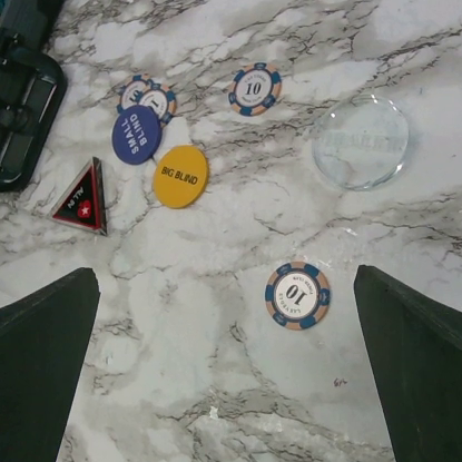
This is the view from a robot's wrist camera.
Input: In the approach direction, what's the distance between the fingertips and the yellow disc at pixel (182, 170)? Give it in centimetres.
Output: 15.3 centimetres.
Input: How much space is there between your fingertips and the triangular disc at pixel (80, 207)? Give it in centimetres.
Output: 24.5 centimetres.
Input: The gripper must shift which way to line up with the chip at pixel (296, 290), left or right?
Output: Right.
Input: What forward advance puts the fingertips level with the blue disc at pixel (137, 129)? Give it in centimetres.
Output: 19.7 centimetres.
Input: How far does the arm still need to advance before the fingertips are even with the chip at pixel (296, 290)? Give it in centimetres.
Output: 5.5 centimetres.
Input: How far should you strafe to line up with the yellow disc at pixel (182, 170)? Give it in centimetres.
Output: Left 3.8 centimetres.
